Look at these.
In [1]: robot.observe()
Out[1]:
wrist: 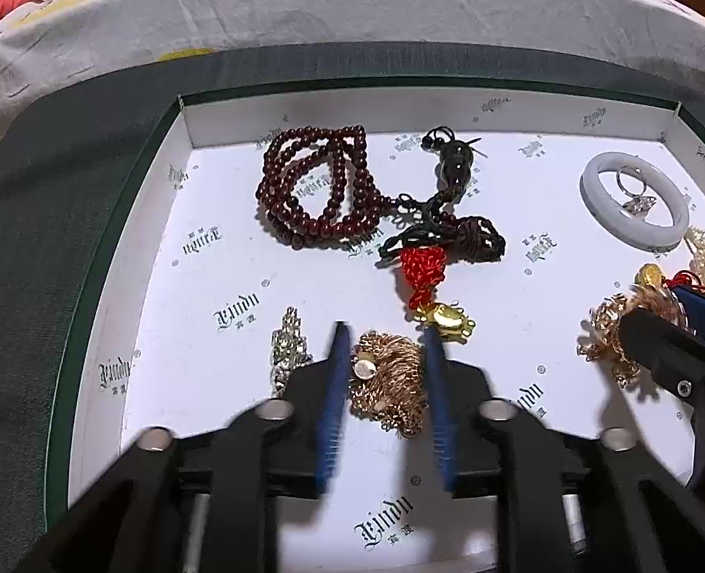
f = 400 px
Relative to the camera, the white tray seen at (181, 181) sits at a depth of 19 cm.
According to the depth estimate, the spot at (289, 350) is 13 cm from the camera.
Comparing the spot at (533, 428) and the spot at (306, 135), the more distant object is the spot at (306, 135).
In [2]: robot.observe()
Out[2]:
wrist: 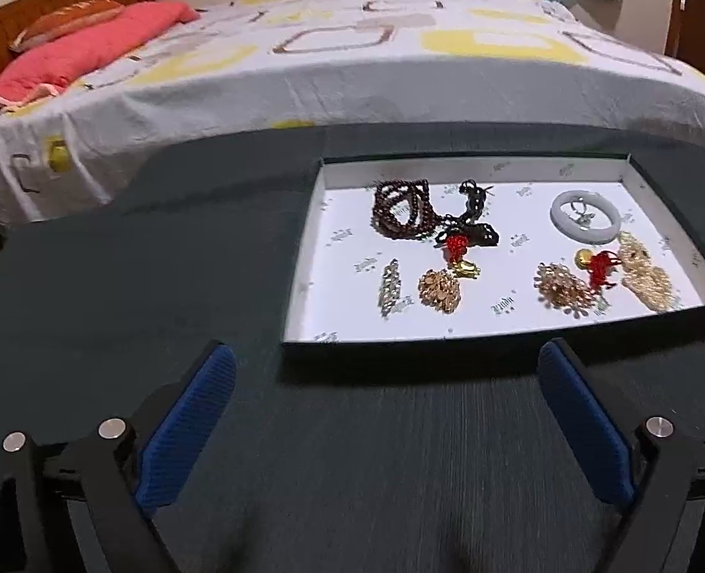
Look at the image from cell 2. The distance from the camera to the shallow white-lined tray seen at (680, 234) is 26 cm.
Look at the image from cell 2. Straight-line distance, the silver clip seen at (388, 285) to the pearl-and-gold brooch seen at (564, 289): 13 cm.
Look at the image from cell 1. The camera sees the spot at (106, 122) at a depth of 25 cm.
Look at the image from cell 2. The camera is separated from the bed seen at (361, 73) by 50 cm.
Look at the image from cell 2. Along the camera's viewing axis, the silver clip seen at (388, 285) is 29 cm out.
